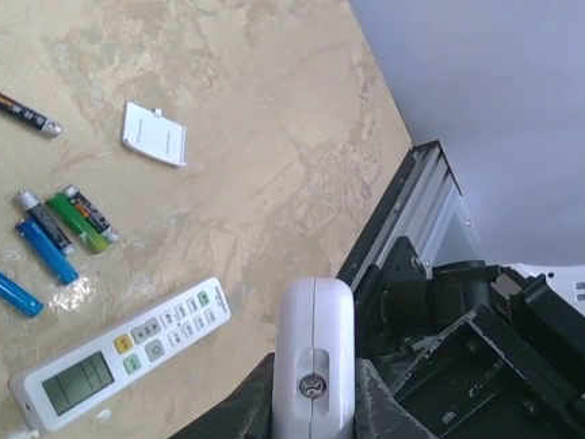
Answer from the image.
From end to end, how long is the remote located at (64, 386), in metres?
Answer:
Around 0.146 m.
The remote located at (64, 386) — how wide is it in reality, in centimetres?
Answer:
Around 3.4 cm.
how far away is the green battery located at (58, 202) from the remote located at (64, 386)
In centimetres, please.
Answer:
Around 10.7 cm.
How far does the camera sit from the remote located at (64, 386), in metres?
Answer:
Around 0.291 m.
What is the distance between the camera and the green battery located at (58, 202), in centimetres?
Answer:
Around 30.9 cm.
